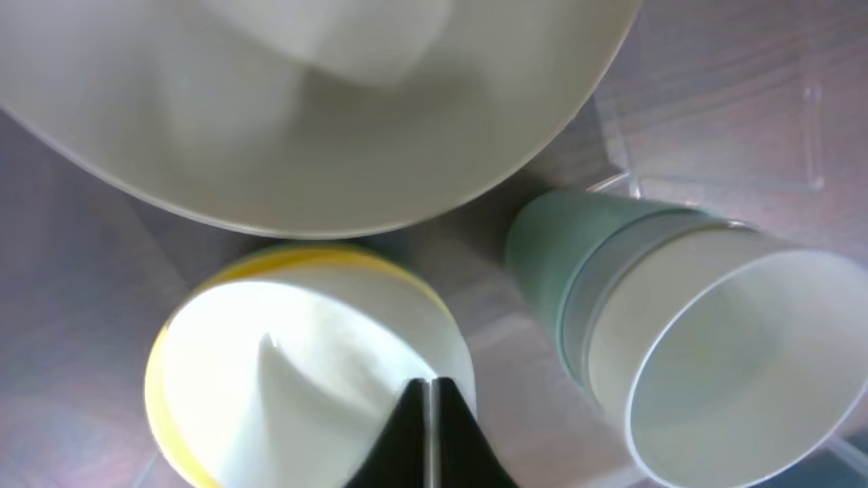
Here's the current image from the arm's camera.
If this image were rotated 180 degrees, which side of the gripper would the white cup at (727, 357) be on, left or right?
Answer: Left.
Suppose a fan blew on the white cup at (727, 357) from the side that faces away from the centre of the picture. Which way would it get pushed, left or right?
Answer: Left.
